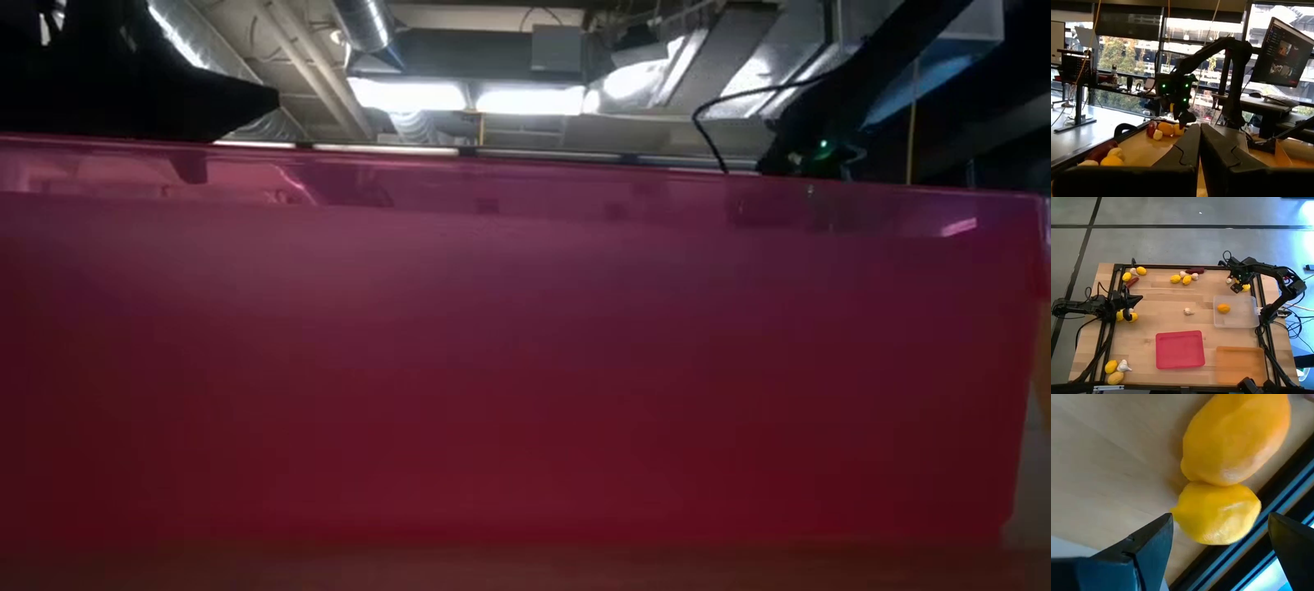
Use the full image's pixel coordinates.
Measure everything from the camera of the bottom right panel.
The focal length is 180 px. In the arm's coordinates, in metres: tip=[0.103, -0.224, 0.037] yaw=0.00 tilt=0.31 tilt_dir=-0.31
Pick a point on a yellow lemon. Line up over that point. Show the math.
Yellow lemon: at (1216, 514)
Spot straight below the gripper: (1215, 517)
Error right in the image ≈ 0.001 m
Error up in the image ≈ 0.001 m
Image right, in the arm's axes = (cos(yaw), sin(yaw)) = (cos(0.00), sin(0.00)) = (1.000, 0.000)
Image up, in the arm's axes = (-sin(yaw), cos(yaw)) = (0.000, 1.000)
Move = error right × image right + error up × image up = 0.001 × (1.000, 0.000) + 0.001 × (0.000, 1.000) = (0.001, 0.001) m
Target = tip + move = (0.103, -0.224) + (0.001, 0.001) = (0.104, -0.223) m
Distance to move = √(0.001² + 0.001²) = 0.001 m
Lined up before the move (within 0.02 m)? 0.001 < 0.02, so yes
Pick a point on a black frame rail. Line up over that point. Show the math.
Black frame rail: at (1312, 465)
Spot straight below the gripper: (1215, 517)
Error right in the image ≈ 0.098 m
Error up in the image ≈ 0.019 m
Image right, in the arm's axes = (cos(yaw), sin(yaw)) = (cos(0.00), sin(0.00)) = (1.000, 0.000)
Image up, in the arm's axes = (-sin(yaw), cos(yaw)) = (0.000, 1.000)
Move = error right × image right + error up × image up = 0.098 × (1.000, 0.000) + 0.019 × (0.000, 1.000) = (0.098, 0.019) m
Target = tip + move = (0.103, -0.224) + (0.098, 0.019) = (0.201, -0.205) m
Distance to move = √(0.098² + 0.019²) = 0.100 m
Lined up before the move (within 0.02 m)? 0.100 ≥ 0.02, so no
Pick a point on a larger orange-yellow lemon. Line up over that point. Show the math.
Larger orange-yellow lemon: at (1237, 435)
Spot straight below the gripper: (1215, 517)
Error right in the image ≈ 0.009 m
Error up in the image ≈ 0.050 m
Image right, in the arm's axes = (cos(yaw), sin(yaw)) = (cos(0.00), sin(0.00)) = (1.000, 0.000)
Image up, in the arm's axes = (-sin(yaw), cos(yaw)) = (0.000, 1.000)
Move = error right × image right + error up × image up = 0.009 × (1.000, 0.000) + 0.050 × (0.000, 1.000) = (0.009, 0.050) m
Target = tip + move = (0.103, -0.224) + (0.009, 0.050) = (0.112, -0.174) m
Distance to move = √(0.009² + 0.050²) = 0.051 m
Lined up before the move (within 0.02 m)? 0.051 ≥ 0.02, so no
